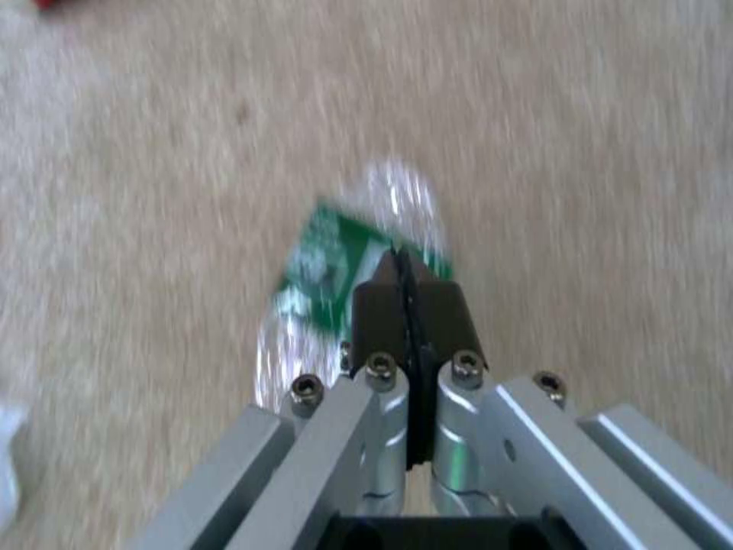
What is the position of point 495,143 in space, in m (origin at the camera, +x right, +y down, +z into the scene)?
(0.076, -0.058, 0.219)

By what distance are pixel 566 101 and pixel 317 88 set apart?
0.160 metres

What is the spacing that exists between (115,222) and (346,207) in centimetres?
19.4

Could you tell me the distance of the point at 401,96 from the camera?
241 millimetres

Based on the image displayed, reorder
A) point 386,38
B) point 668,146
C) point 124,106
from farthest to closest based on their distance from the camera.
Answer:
point 124,106, point 386,38, point 668,146

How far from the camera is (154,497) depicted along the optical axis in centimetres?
24.0

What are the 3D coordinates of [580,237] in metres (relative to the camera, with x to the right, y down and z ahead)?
(0.115, -0.014, 0.198)

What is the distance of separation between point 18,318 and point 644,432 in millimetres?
411

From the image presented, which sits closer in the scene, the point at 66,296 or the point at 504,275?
the point at 504,275

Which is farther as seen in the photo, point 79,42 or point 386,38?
point 79,42

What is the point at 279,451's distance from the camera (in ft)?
0.254

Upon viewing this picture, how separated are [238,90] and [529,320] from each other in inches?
9.30

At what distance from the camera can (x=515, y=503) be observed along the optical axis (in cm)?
8.0

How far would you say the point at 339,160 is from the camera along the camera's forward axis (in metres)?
0.246

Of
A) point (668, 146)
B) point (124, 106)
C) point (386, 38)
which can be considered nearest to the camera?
point (668, 146)

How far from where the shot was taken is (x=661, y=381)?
0.177m

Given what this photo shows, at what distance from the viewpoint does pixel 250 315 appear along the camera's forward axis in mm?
244

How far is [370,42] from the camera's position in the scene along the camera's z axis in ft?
0.837

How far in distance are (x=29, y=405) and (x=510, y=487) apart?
1.169 ft

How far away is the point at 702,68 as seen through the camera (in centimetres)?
19.6

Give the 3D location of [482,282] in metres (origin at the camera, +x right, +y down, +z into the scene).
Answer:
(0.065, 0.004, 0.207)

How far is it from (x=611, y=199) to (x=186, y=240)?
0.895ft

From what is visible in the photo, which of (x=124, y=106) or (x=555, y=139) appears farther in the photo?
(x=124, y=106)
